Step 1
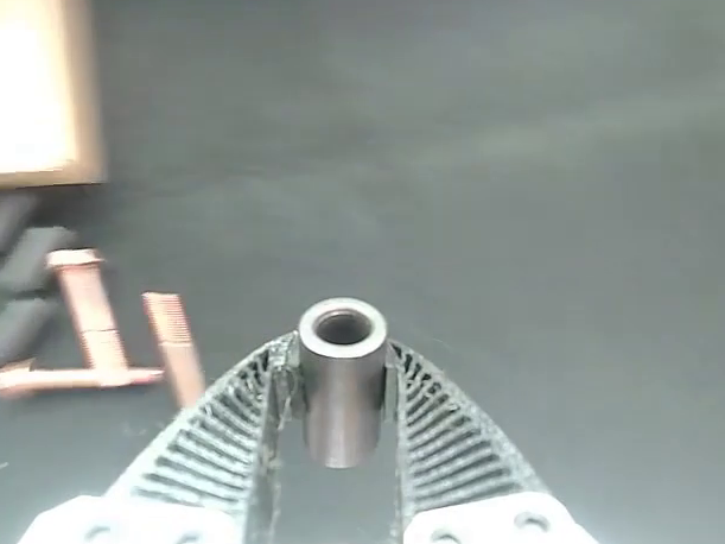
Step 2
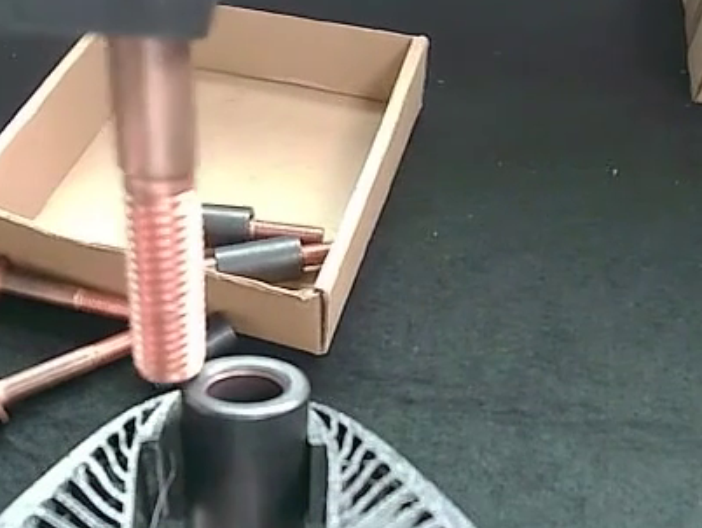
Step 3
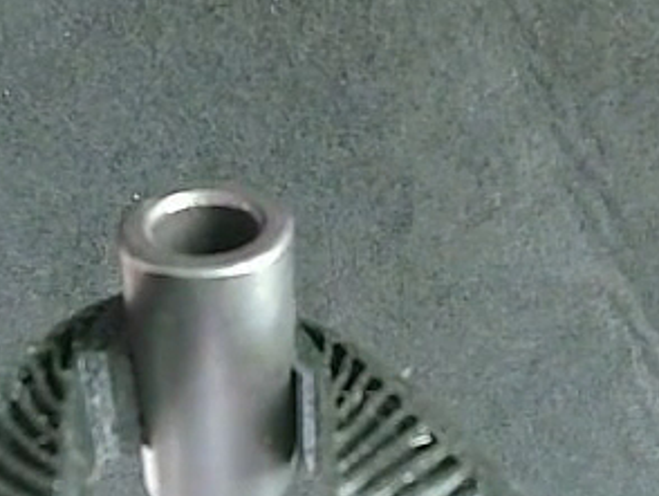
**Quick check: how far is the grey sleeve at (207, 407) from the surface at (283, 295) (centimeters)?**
1.6 centimetres

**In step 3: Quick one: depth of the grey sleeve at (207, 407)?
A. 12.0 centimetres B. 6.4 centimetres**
A

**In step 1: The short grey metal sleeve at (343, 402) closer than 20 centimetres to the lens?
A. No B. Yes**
B

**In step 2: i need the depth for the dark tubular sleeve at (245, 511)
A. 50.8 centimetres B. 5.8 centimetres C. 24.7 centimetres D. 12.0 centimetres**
D

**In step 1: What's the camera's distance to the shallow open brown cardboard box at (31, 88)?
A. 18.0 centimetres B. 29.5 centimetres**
B

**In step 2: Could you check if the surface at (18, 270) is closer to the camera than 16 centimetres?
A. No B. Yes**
A

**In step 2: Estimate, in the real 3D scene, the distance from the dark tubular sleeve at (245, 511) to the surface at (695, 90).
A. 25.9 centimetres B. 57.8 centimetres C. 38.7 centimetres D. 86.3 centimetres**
C

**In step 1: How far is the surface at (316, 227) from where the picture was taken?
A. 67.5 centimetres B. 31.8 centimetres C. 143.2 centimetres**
B

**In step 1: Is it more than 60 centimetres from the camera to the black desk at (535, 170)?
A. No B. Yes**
A

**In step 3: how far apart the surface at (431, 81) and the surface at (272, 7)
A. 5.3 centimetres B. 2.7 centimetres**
A

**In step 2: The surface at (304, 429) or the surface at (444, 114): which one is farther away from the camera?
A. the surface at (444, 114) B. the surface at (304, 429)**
A

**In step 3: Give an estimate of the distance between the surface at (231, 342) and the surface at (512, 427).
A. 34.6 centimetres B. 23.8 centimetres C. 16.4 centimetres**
B

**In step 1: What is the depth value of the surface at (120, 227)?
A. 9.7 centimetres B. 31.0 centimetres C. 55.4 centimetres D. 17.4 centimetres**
B

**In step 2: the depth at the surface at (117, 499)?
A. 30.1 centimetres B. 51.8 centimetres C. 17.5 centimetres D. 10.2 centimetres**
D

